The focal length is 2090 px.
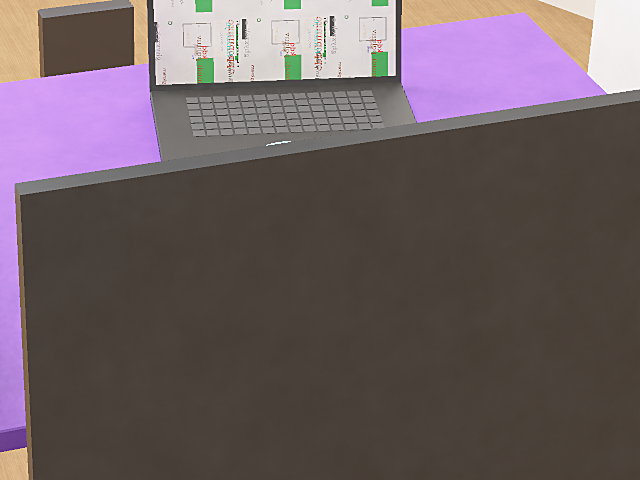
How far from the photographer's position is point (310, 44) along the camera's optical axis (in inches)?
116.07

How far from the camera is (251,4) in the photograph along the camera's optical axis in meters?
2.920

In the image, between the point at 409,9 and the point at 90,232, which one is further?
the point at 409,9

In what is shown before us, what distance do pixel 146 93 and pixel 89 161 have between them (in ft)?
0.679

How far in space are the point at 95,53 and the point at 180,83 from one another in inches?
63.54

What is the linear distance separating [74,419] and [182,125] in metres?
1.036

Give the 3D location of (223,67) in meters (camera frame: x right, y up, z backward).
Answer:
(-0.136, 0.242, -2.938)

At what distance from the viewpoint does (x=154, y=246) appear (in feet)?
5.904

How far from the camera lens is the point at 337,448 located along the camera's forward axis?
199.4 centimetres

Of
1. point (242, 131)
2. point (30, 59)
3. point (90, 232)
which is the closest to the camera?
point (90, 232)

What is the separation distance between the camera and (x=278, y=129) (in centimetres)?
284.9

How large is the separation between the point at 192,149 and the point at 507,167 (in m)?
0.966

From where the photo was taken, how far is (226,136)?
2.829 metres

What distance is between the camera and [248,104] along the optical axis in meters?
2.907

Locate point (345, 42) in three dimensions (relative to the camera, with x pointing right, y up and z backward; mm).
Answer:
(36, 279, -2955)

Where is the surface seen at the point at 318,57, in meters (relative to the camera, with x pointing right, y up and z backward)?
(-0.002, 0.258, -2.955)

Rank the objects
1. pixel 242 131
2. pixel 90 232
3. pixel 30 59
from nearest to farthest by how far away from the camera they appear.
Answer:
pixel 90 232
pixel 242 131
pixel 30 59

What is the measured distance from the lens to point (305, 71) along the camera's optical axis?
295.8 cm

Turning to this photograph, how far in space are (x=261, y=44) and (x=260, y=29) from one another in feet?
0.070

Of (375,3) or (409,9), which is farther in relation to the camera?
(409,9)

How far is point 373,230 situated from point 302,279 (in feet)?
0.254

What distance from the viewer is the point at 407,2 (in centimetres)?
527.5
